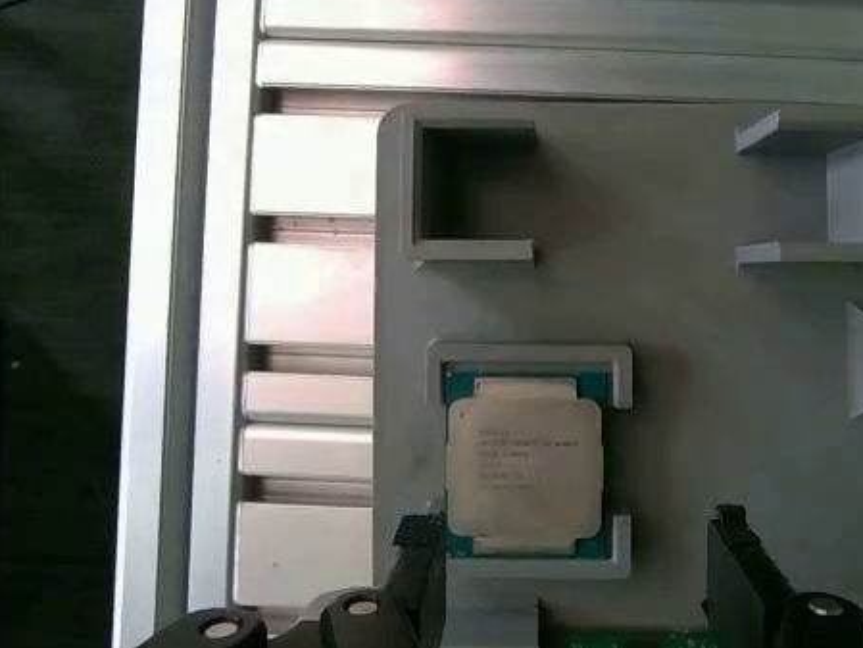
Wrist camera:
[INFO] width across the small square silver-topped cpu @ 523,466: 4.3 centimeters
[INFO] the small square silver-topped cpu @ 523,466 observed depth: 21.0 centimeters
